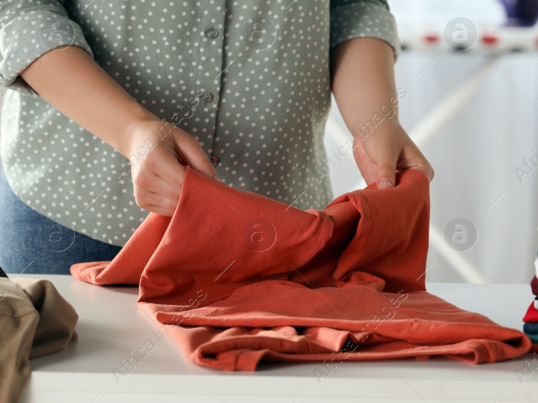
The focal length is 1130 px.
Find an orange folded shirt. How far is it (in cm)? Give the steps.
Pixel: (297, 280)
Endpoints: (75, 264), (529, 342)
Span in pixels = sqrt((529 - 75)**2 + (342 - 264)**2) = 461 px
Real span ~ 46.7 cm
Depth = focal length * real span / span in pixels = 1130 * 46.7 / 461 = 114.5 cm
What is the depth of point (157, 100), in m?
1.421
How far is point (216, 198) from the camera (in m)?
1.131
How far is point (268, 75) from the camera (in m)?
1.458
